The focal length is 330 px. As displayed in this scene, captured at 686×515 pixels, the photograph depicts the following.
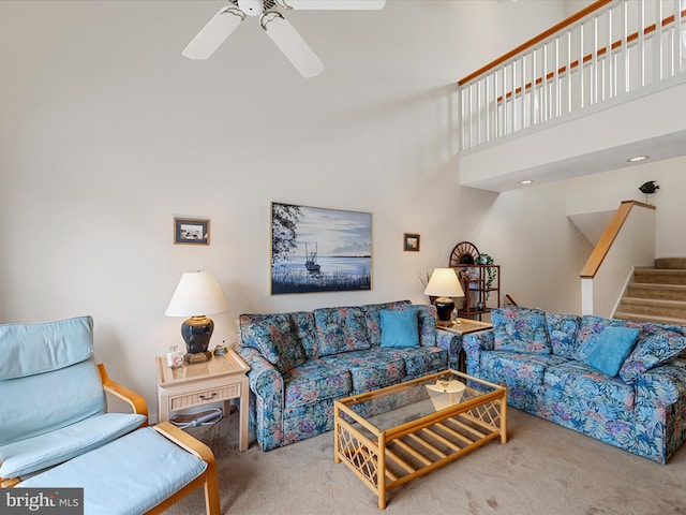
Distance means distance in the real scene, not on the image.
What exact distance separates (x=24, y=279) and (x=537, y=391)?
398 cm

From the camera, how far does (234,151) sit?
3047mm

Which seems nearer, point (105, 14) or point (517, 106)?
point (105, 14)

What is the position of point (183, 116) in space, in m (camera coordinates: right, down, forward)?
(-1.36, -1.20, 2.83)

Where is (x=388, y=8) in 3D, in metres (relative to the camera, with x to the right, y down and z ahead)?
(0.55, -3.02, 4.02)

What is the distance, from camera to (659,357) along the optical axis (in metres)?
2.28

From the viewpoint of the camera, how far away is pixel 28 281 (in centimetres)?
232

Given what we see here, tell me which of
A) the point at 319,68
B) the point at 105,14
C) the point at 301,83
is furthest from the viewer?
the point at 301,83

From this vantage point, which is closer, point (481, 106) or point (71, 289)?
point (71, 289)

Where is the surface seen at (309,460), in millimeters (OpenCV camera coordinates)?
(-226, 1358, 2217)

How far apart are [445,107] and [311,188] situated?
2.42m

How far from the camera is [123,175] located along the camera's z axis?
261 centimetres

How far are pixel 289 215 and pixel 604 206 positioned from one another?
5.80m

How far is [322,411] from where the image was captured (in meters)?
2.52

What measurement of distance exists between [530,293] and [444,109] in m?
3.24

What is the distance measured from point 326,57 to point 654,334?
12.7 feet

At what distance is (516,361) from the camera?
9.65ft

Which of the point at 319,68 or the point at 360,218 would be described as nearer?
the point at 319,68

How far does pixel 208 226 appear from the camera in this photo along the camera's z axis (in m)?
2.93

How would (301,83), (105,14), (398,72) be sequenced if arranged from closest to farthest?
(105,14)
(301,83)
(398,72)

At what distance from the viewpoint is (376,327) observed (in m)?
3.47

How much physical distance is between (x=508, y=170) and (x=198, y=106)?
343 cm

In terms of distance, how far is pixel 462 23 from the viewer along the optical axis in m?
4.69
